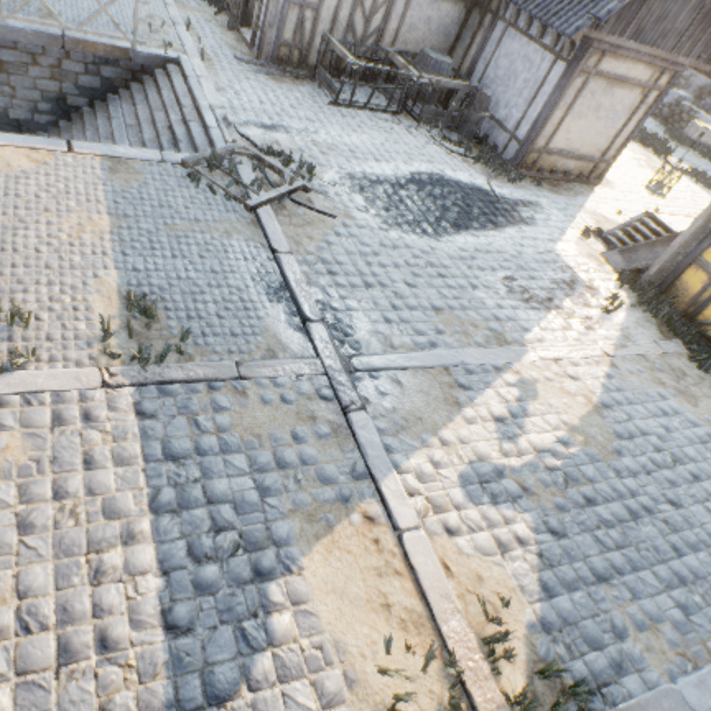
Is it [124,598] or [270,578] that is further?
[270,578]

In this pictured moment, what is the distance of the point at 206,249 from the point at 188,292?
0.99m

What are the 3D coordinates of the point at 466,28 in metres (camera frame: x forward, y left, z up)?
(14.27, -2.84, 8.63)

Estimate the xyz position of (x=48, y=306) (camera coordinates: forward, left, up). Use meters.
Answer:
(5.47, 3.40, 0.54)

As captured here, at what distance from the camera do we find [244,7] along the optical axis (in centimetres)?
1360

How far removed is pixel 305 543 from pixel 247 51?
12892mm

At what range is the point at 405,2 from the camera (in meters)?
13.2

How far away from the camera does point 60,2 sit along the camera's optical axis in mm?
11424

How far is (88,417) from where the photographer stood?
4.73 metres

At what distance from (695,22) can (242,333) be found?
12185mm

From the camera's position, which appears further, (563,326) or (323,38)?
(323,38)

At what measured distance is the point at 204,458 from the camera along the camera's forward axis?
490 centimetres

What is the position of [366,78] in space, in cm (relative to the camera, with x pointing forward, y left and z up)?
(1378, -20, 722)

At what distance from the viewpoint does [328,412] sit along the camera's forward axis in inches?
231

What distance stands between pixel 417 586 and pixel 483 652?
72 centimetres

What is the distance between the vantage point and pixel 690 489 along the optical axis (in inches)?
283

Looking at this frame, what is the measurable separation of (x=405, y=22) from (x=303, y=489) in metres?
13.0

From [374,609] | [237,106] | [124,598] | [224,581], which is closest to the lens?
[124,598]

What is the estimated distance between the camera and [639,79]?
41.1 ft

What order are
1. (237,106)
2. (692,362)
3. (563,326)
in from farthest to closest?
1. (237,106)
2. (692,362)
3. (563,326)

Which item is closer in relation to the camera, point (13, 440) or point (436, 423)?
point (13, 440)

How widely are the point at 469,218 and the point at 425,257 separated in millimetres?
2234

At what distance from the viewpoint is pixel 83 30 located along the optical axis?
1031 cm
